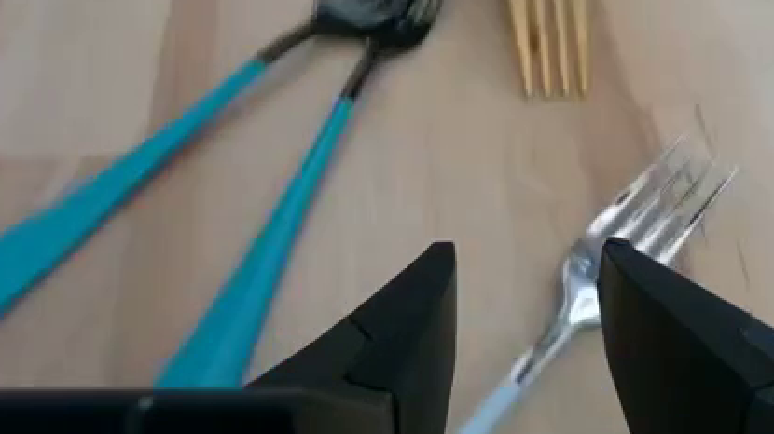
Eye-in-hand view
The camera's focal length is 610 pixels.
Please report the distance between the fingertips and the orange-handled silver fork near x=664, y=202. In meters, please. Format: JSON

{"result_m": 0.072}

